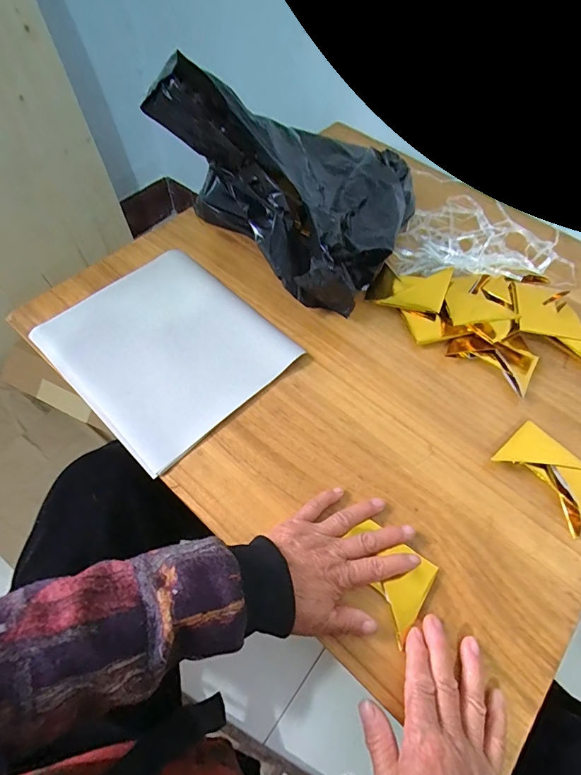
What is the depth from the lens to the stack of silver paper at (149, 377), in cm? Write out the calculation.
Edges: (92, 412), (232, 291)
Actual span across the line of sight ~ 22.4 cm
Span in pixels = sqrt((232 - 92)**2 + (412 - 291)**2) = 185 px
Focal length ~ 400 px
Distance = focal length * actual span / span in pixels = 400 * 22.4 / 185 = 48.4 cm
